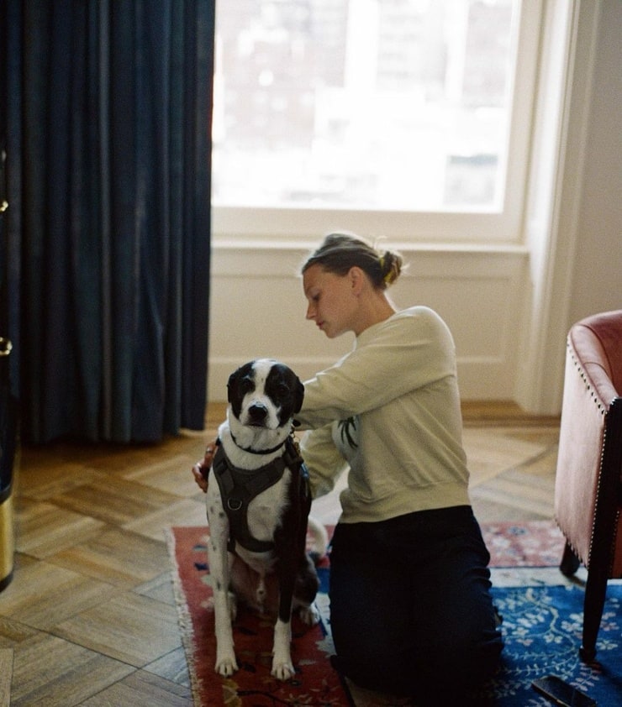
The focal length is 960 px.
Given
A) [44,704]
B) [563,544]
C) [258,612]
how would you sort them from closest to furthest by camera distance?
[44,704], [258,612], [563,544]

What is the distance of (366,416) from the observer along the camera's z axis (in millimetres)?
2020

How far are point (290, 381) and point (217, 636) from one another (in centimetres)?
57

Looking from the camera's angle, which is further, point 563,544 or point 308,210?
point 308,210

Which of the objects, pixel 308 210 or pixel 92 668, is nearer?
pixel 92 668

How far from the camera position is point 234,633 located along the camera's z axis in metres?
2.10

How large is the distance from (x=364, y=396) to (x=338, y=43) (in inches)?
84.9

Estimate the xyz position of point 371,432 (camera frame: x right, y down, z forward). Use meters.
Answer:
(0.13, 0.16, 2.02)

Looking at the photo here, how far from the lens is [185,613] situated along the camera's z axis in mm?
2197

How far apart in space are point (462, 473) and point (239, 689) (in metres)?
0.63

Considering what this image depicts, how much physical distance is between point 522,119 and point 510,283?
0.65 metres

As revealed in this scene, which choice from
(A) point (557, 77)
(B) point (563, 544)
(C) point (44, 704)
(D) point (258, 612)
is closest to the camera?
(C) point (44, 704)

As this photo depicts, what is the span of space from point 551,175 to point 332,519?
1.67 metres

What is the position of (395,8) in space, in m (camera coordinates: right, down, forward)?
(0.32, -1.32, 3.69)

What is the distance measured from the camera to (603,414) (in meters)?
2.01

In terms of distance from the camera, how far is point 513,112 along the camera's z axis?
3.81 m

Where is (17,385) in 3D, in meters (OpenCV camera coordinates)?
(-0.96, 0.11, 3.13)

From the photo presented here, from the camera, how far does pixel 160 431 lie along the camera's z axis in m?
3.33

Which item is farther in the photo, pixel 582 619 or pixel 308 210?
pixel 308 210

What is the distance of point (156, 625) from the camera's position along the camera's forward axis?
7.05 feet

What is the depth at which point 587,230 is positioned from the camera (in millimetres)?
3686

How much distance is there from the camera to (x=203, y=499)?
2895mm

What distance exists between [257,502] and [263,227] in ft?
6.75
